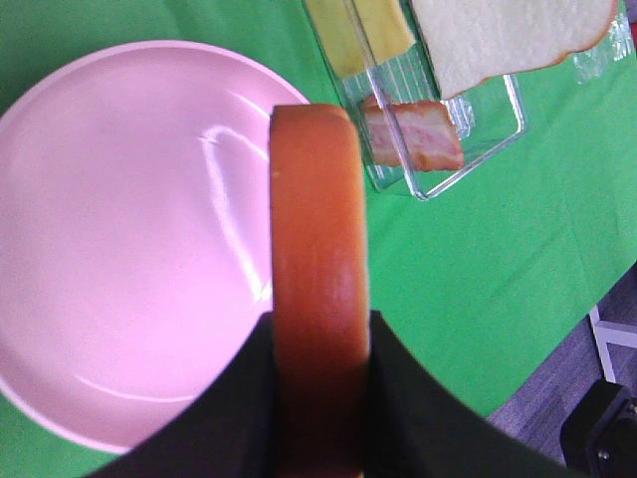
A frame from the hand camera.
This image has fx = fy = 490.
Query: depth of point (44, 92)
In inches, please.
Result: 8.5 in from the camera.
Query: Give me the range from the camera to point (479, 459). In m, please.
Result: Somewhere near 0.061 m.
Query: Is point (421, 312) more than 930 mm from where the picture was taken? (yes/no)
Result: no
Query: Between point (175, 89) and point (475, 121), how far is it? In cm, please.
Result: I get 26.4 cm.
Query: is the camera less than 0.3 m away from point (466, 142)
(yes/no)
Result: no
